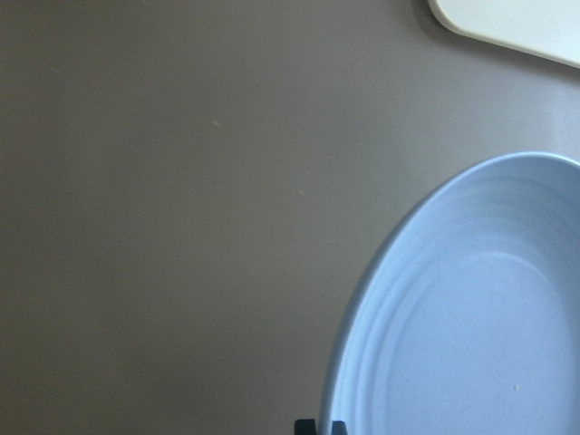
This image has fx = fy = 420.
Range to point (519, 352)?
8 in.

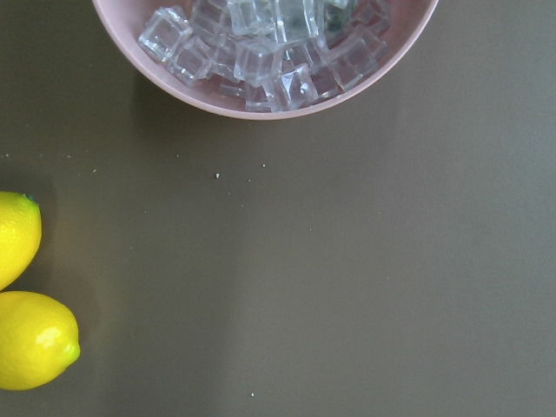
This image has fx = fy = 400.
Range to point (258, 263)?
13 in.

